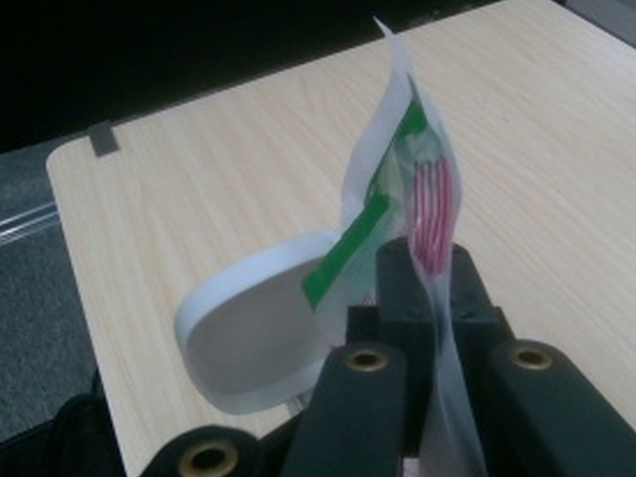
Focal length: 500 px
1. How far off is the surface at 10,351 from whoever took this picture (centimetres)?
Along the camera's viewing axis, the surface at 10,351 is 105.2 centimetres out.
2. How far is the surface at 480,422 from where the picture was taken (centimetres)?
The camera is separated from the surface at 480,422 by 7.0 centimetres.
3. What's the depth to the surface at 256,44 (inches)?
From where the picture was taken, the surface at 256,44 is about 43.4 inches away.
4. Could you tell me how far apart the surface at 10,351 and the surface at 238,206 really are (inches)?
The surface at 10,351 and the surface at 238,206 are 34.1 inches apart.
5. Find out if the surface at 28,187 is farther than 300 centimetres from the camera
no
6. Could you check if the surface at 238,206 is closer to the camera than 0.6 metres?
yes
